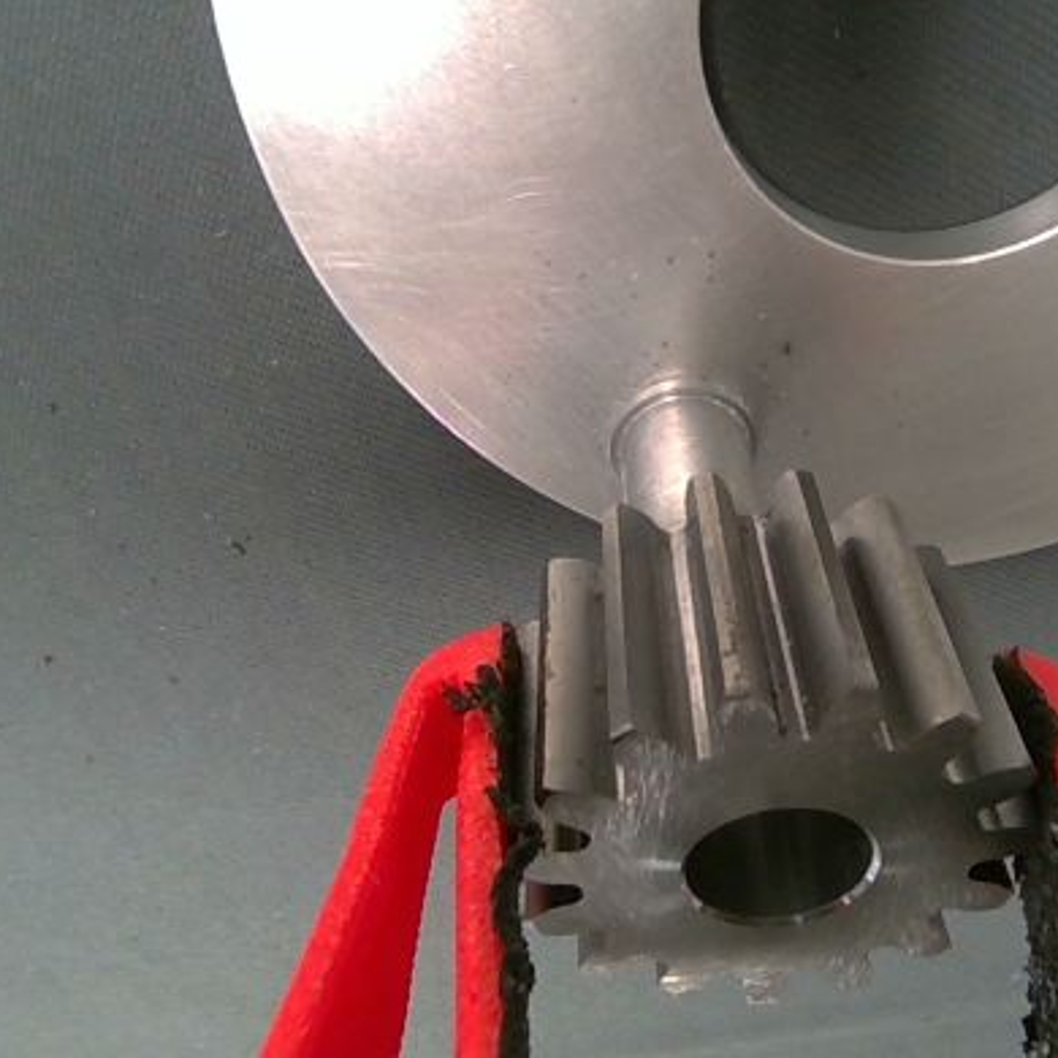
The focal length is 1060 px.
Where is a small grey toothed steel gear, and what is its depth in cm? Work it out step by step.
Position in the image: (785, 774)
Opposite edges: (532, 740), (1014, 730)
Size in the image = sqrt((1014 - 532)**2 + (740 - 730)**2) = 482 px
True size ~ 3.6 cm
Distance = focal length * true size / size in the image = 1060 * 3.6 / 482 = 7.9 cm
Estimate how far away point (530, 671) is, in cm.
8.6
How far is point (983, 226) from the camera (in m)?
0.111
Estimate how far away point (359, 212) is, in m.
0.101
